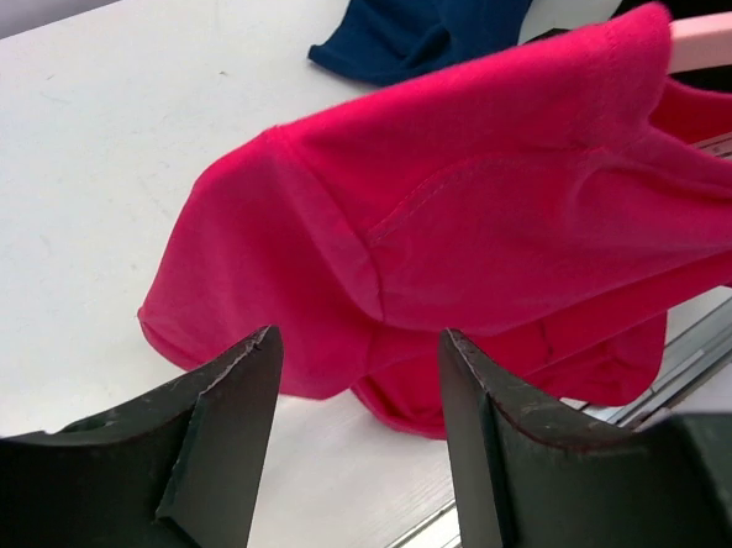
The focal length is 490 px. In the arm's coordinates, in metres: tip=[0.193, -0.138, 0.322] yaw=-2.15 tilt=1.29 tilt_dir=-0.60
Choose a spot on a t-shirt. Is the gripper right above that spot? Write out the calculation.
T-shirt: pixel (509, 204)
Where the gripper would land: (340, 438)
Gap right in the image ≈ 0.056 m
Gap up in the image ≈ 0.056 m
Image right, in the arm's axes = (cos(yaw), sin(yaw)) = (cos(-2.15), sin(-2.15)) = (-0.547, -0.837)
Image up, in the arm's axes = (-sin(yaw), cos(yaw)) = (0.837, -0.547)
Move = gap right · image right + gap up · image up = 0.056 · (-0.547, -0.837) + 0.056 · (0.837, -0.547) = (0.016, -0.078) m
Target = tip + move = (0.193, -0.138) + (0.016, -0.078) = (0.209, -0.216) m
Distance to move = √(0.016² + (-0.078)²) = 0.080 m
Lined up (within 0.02 m)? 0.080 ≥ 0.02, so no
